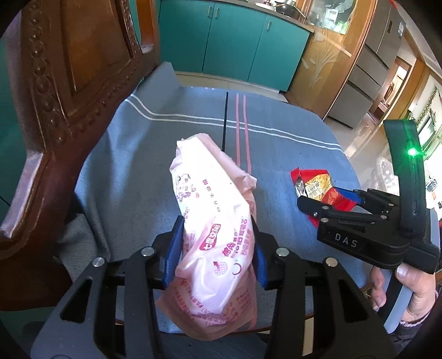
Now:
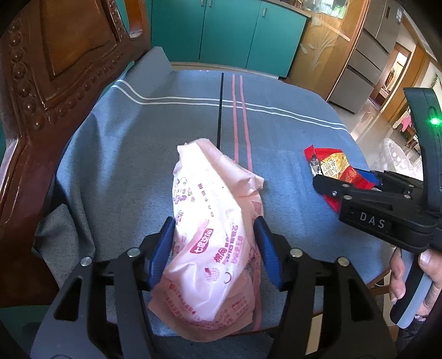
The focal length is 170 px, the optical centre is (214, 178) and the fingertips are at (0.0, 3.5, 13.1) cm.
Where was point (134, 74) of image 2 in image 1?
[145, 89]
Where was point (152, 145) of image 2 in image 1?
[161, 161]
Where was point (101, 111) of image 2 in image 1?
[113, 124]
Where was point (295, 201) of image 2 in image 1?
[289, 217]
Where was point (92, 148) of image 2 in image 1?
[105, 161]
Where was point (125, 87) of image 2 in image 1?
[136, 102]
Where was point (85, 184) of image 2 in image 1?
[99, 195]
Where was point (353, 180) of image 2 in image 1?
[334, 201]
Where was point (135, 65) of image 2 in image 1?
[145, 79]
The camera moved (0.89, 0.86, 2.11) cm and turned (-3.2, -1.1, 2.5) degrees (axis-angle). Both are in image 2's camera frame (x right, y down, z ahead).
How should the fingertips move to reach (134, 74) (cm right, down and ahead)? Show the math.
In image 1: (145, 89)
Lens distortion: too large to triangulate
Estimated depth: about 21.0 cm
Right of the camera: about -12.5 cm
Down from the camera: about -16.4 cm
Offset = (right, down, depth) - fingertips = (-12.5, -16.4, 21.0) - (0.0, 3.5, 13.1) = (-12.5, -19.9, 7.9) cm
Would the fingertips close on that exact spot? no
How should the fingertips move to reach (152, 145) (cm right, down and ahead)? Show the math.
In image 1: (161, 161)
Lens distortion: too large to triangulate
Estimated depth: about 17.9 cm
Right of the camera: about -6.9 cm
Down from the camera: about -3.7 cm
Offset = (right, down, depth) - fingertips = (-6.9, -3.7, 17.9) - (0.0, 3.5, 13.1) = (-6.9, -7.2, 4.8) cm
Would the fingertips close on that exact spot? no
